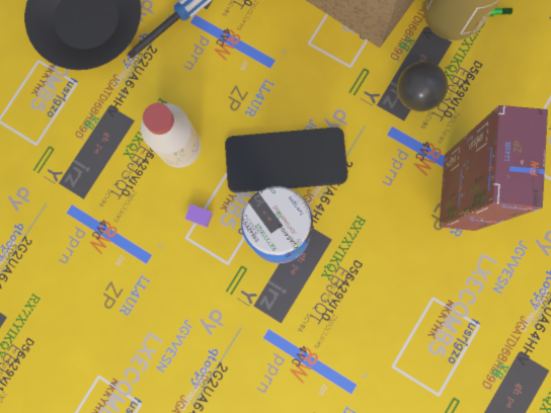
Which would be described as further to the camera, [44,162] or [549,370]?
[44,162]

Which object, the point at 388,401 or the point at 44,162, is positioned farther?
the point at 44,162

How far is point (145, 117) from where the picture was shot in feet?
1.933

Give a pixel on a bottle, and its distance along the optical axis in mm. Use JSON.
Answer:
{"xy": [170, 135], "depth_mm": 606}

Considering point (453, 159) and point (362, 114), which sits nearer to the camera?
point (453, 159)

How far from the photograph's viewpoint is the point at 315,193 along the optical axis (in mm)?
693

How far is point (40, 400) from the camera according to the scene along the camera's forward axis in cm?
66.7

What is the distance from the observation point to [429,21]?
705 millimetres

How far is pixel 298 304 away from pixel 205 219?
0.147 m

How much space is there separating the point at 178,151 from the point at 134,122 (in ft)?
0.365

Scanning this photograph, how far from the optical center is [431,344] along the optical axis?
2.177ft

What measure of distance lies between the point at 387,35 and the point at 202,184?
286mm

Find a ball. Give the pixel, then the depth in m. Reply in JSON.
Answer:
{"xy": [422, 86], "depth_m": 0.652}

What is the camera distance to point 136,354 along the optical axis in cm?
67.1

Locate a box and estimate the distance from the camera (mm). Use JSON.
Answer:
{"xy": [495, 170], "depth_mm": 504}

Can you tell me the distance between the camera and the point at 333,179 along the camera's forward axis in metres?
0.687

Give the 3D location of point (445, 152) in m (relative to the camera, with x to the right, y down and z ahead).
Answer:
(0.201, -0.064, 0.696)

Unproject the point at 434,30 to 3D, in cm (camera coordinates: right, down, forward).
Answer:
(19.0, -21.1, 71.0)

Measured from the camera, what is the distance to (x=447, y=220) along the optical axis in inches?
25.49

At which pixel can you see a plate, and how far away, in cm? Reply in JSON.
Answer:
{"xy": [82, 19], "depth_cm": 73.1}

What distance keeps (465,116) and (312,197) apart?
0.206m
